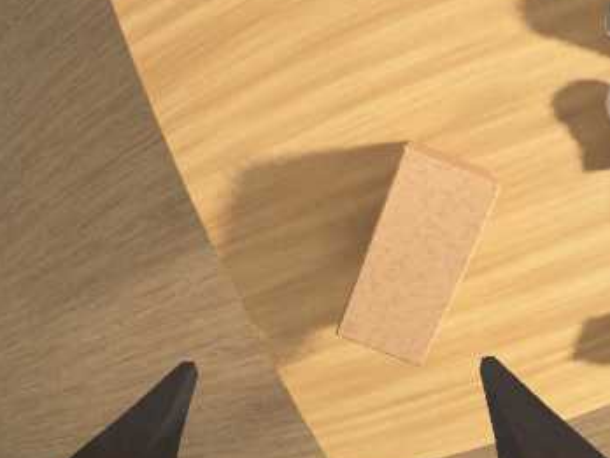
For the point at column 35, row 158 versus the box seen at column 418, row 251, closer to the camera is the box seen at column 418, row 251.
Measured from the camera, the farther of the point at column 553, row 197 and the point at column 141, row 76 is the point at column 141, row 76.
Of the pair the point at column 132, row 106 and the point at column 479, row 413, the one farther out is the point at column 132, row 106.
